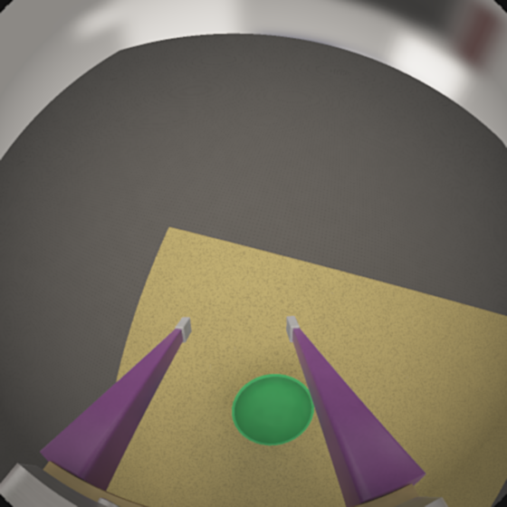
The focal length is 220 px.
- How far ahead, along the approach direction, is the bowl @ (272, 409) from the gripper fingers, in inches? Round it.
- 2 in forward.
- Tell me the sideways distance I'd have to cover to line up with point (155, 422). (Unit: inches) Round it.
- 4 in left, roughly.
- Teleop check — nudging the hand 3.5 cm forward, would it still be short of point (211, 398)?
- yes
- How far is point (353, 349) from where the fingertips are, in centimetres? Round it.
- Approximately 19 cm.
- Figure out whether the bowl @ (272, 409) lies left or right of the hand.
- Easy: right.
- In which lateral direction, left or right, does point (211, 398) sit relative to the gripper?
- Left, I think.
